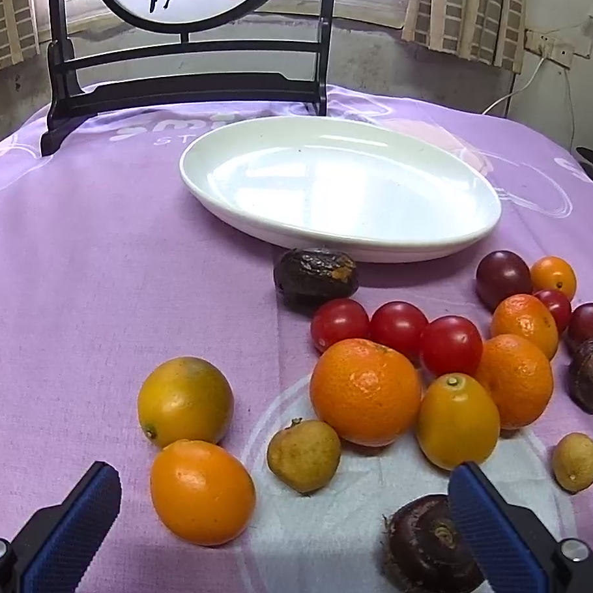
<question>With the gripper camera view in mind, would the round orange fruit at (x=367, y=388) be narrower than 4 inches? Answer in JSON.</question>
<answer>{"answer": true}</answer>
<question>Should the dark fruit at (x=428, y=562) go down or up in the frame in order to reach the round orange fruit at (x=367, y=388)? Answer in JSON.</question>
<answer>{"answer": "up"}</answer>
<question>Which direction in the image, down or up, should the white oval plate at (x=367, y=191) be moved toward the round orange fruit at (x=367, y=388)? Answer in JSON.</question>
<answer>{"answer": "down"}</answer>
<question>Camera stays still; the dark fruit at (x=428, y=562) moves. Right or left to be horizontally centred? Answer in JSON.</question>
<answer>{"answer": "left"}</answer>
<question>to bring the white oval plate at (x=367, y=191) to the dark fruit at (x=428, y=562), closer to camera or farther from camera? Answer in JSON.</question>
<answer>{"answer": "closer"}</answer>
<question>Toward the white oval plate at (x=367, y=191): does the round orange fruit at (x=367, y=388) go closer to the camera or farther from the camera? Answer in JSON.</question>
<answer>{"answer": "farther"}</answer>
